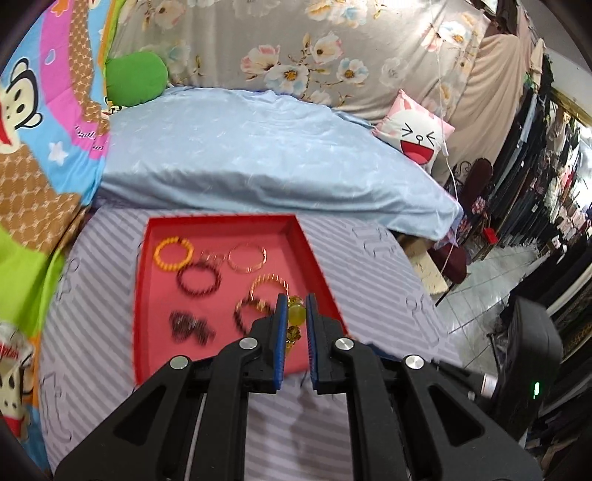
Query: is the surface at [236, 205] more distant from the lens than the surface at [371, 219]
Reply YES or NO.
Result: NO
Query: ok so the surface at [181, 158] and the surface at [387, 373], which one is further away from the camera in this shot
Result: the surface at [181, 158]
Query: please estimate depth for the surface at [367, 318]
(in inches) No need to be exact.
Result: around 13 inches
